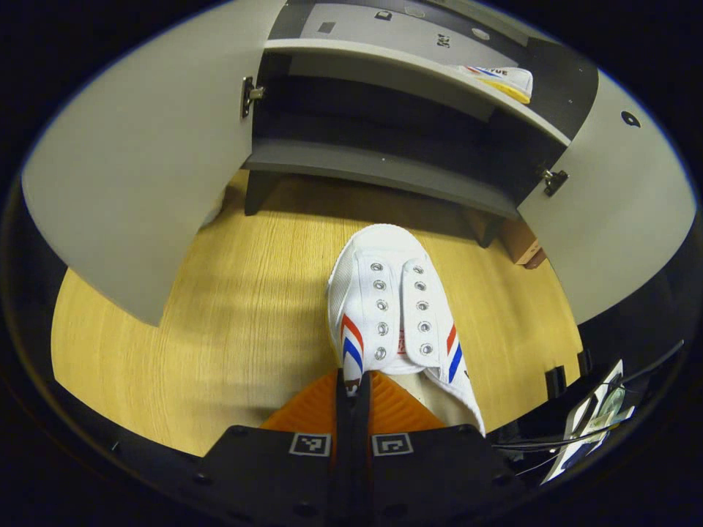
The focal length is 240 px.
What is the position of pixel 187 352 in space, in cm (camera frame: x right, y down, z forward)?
(-16.5, 10.1, 17.8)

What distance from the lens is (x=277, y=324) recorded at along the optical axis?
0.727ft

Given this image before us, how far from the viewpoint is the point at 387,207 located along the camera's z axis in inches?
14.55

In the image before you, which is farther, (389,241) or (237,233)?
(237,233)

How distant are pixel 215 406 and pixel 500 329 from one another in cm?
37.2

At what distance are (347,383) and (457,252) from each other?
0.306m

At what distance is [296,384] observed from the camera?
0.191 metres

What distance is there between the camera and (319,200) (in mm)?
343

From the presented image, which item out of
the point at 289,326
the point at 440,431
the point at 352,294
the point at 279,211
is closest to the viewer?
the point at 440,431

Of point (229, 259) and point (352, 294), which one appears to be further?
point (229, 259)

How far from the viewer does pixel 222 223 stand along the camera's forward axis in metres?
0.278

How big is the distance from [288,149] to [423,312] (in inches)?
9.30

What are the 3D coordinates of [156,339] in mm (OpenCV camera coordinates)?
(-209, 92, 173)

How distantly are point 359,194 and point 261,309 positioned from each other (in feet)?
0.853

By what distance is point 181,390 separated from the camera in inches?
5.99

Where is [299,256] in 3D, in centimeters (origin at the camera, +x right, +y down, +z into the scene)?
(-6.2, -1.0, 27.6)

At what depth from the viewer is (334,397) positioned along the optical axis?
10.1cm

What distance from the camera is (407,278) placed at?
16.9 centimetres

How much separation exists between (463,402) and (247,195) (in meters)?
0.321

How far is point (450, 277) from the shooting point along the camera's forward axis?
0.315 meters

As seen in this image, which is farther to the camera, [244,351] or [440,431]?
[244,351]

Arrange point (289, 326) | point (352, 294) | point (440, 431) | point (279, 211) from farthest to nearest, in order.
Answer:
1. point (279, 211)
2. point (289, 326)
3. point (352, 294)
4. point (440, 431)

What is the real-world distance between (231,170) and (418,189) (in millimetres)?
199
